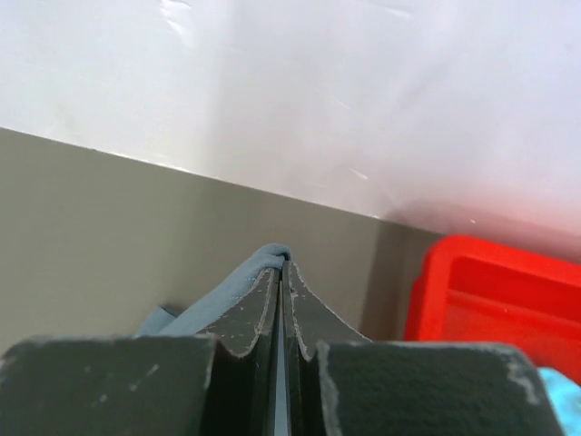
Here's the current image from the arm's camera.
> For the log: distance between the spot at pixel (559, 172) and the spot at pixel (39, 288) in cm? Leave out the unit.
35.2
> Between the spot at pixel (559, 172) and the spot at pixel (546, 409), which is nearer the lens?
spot at pixel (546, 409)
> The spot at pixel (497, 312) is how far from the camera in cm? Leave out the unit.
27.7
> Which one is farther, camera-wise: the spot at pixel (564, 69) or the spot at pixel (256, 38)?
spot at pixel (256, 38)
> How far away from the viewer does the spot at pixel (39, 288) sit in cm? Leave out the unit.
27.2
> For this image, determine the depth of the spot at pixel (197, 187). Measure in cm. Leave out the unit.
30.1
